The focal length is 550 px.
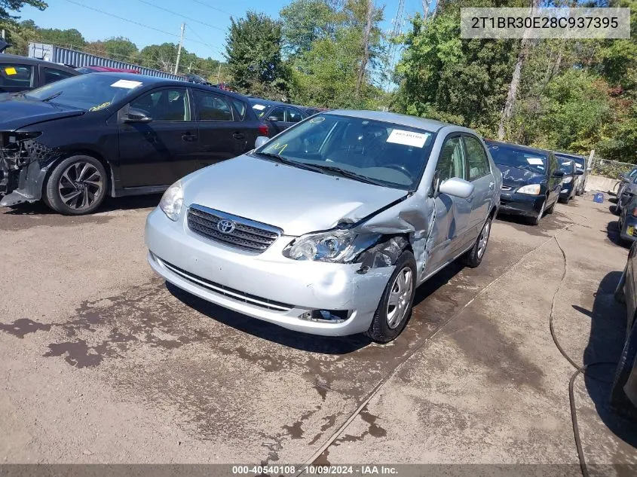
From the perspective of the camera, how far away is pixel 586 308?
6074mm

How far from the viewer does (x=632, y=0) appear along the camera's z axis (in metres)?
46.3

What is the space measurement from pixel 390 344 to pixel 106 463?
2.33 m

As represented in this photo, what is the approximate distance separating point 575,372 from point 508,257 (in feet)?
12.8

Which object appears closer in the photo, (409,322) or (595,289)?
(409,322)

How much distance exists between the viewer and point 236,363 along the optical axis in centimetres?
360

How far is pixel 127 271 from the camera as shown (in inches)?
192

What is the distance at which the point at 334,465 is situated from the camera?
2775mm

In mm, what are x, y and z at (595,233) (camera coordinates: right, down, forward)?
(6048, -115, 11961)

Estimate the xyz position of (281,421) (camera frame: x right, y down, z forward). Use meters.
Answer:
(-0.21, 1.03, 3.07)

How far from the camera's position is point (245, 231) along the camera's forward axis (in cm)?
363

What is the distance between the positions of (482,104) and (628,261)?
85.8 feet

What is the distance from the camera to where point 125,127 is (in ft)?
21.1

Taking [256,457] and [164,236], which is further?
[164,236]

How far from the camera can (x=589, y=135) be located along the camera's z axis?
34781 millimetres

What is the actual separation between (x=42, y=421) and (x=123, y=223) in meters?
3.84

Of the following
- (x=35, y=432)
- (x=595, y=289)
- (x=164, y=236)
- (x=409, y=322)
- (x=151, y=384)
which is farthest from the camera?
(x=595, y=289)

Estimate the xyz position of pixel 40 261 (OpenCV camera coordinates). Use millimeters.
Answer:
(-2439, 198, 4797)

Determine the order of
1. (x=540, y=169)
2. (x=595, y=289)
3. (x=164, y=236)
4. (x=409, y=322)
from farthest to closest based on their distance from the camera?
(x=540, y=169) > (x=595, y=289) > (x=409, y=322) > (x=164, y=236)

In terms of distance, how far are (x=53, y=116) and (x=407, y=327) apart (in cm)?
432

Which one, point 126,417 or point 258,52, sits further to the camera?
point 258,52

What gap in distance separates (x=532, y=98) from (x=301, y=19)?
4188 centimetres

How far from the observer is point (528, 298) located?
6125 mm
